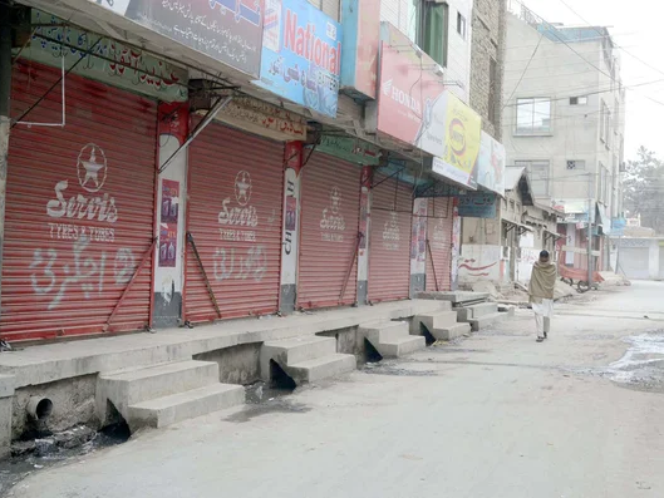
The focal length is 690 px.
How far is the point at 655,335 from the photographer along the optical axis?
1537 centimetres

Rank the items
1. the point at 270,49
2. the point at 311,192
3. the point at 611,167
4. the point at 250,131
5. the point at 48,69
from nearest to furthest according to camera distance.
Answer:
1. the point at 48,69
2. the point at 270,49
3. the point at 250,131
4. the point at 311,192
5. the point at 611,167

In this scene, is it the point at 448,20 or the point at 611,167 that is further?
the point at 611,167

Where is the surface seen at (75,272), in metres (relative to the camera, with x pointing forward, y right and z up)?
(7.36, -2.73, -0.25)

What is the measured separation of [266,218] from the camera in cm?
1075

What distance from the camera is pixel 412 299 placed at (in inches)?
653

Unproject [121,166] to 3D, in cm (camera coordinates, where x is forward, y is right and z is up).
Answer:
(785, -240, 94)

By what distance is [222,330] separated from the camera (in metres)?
8.86

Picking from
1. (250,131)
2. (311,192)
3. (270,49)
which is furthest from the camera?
(311,192)

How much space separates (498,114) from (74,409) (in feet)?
61.7

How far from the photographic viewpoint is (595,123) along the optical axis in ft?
143

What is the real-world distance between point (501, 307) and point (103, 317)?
13713 mm

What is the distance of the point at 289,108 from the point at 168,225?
2.43 m

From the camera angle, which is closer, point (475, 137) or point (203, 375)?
point (203, 375)

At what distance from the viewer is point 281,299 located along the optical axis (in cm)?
1126

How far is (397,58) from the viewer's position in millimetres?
11398

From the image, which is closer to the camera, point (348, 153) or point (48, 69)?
point (48, 69)

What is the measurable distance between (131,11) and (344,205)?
26.1ft

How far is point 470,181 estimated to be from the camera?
15693mm

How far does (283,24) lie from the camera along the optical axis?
859cm

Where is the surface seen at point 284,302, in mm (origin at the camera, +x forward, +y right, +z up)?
(11366, -788, -892)

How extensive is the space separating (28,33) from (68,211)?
1.87m

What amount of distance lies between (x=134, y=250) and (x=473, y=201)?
12.6m
